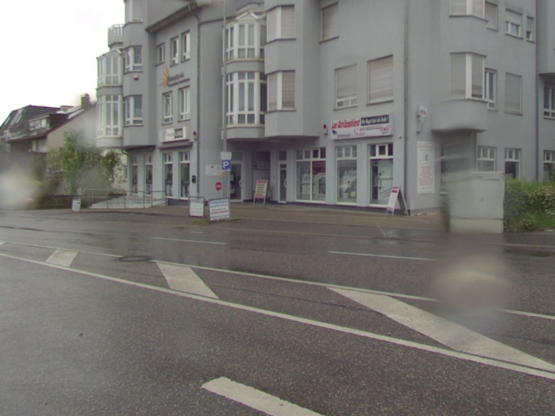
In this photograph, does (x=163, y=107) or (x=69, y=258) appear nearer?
(x=69, y=258)

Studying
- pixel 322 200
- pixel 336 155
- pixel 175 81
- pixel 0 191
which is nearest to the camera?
pixel 336 155

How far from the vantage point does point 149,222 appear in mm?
22063

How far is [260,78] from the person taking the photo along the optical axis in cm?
2395

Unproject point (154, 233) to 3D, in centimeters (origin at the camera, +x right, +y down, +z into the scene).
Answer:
(-403, 80, 1751)

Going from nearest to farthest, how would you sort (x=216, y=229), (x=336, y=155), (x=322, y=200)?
1. (x=216, y=229)
2. (x=336, y=155)
3. (x=322, y=200)

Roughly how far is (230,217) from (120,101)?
1565 centimetres

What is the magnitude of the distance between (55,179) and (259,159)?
25.6 meters

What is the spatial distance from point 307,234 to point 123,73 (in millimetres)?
21089

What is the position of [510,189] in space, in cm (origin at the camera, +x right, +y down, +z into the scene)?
(609, -47, 1323)

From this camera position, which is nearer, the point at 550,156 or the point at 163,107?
the point at 550,156

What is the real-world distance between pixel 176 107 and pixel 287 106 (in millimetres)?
7903

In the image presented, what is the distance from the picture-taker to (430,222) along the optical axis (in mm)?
17516

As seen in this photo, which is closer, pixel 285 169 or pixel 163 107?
pixel 285 169

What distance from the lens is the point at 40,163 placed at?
45.4m

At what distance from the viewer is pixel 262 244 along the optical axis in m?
13.0

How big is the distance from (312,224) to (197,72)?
11745mm

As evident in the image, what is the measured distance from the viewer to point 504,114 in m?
21.9

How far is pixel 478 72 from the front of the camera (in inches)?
737

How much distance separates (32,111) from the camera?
230 feet

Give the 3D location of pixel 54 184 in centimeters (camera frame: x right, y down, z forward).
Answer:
(-1908, -203, 4575)

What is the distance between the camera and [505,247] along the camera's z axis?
36.6ft

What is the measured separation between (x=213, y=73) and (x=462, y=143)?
1242 centimetres
